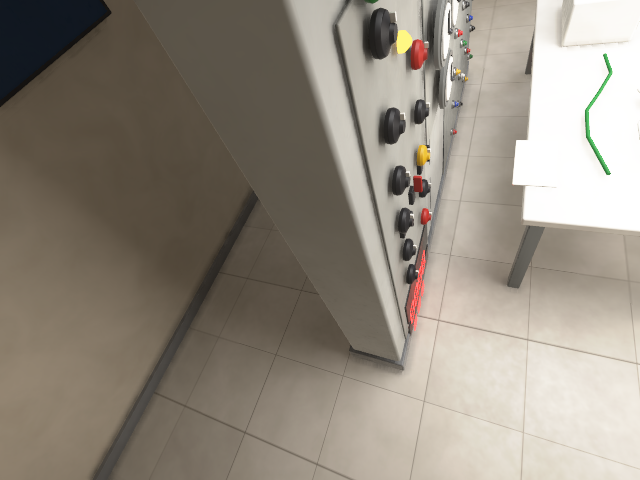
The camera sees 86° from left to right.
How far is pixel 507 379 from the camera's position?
6.312ft

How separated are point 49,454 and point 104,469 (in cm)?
40.3

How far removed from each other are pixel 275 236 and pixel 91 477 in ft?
6.671

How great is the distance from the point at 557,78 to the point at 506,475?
86.99 inches

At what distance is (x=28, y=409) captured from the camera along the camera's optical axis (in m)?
1.786

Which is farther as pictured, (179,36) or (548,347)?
(548,347)

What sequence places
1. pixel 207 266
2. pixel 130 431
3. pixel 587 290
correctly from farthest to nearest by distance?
1. pixel 207 266
2. pixel 130 431
3. pixel 587 290

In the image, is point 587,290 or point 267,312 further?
point 267,312

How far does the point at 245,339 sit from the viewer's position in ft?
8.226

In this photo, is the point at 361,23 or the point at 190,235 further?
the point at 190,235

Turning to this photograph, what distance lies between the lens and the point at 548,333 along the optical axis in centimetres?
199.7

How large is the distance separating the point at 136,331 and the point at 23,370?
638mm

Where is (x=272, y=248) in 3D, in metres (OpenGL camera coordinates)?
(-0.405, -0.072, -2.920)

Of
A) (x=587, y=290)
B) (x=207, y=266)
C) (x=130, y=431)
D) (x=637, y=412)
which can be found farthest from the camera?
(x=207, y=266)

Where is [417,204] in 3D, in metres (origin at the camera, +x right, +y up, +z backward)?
(0.489, 0.178, -1.718)

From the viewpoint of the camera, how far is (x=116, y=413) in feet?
7.433

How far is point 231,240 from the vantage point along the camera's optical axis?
3.029 m

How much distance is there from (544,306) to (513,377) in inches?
19.26

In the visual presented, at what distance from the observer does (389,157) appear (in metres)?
1.085

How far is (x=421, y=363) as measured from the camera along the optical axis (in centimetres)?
209.2

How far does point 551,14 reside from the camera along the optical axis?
2.402 m

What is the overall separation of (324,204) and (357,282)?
0.451 m

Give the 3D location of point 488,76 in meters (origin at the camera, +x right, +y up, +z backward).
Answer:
(1.675, 1.625, -3.405)
